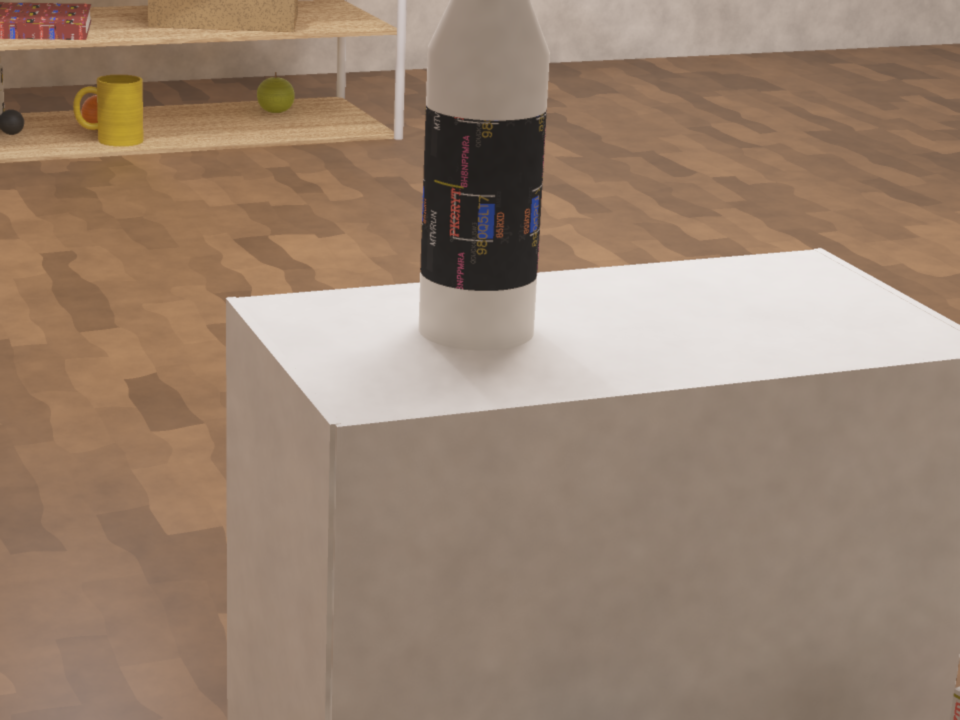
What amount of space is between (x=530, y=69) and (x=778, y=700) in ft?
1.50

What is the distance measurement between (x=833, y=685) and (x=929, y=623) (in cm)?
8.1

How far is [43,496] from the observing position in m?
1.80

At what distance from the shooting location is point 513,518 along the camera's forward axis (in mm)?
1167

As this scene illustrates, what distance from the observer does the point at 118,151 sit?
2.96 meters

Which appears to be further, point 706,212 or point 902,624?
point 706,212

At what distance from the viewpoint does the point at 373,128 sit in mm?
3163

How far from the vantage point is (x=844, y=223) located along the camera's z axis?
9.116 feet

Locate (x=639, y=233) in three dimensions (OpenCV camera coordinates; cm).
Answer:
(22.2, -17.6, 268.6)

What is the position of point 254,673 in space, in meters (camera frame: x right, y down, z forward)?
(-0.155, 0.216, 1.326)

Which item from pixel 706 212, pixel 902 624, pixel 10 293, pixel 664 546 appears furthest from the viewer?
pixel 706 212

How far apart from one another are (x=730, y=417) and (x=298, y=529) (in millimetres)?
277

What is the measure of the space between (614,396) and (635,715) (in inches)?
9.04

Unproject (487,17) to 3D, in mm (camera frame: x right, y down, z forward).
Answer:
(5, -207, 1165)

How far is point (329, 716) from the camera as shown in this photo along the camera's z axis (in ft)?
3.84

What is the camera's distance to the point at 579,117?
332.8 cm

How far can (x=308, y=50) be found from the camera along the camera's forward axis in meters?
3.54

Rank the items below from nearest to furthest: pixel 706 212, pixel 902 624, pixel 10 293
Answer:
pixel 902 624
pixel 10 293
pixel 706 212

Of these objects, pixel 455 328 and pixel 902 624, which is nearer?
pixel 455 328

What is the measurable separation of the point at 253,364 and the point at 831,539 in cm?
39.6

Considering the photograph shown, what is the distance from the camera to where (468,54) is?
1166 mm

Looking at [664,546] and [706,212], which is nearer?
[664,546]

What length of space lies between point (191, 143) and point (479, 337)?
1879 mm
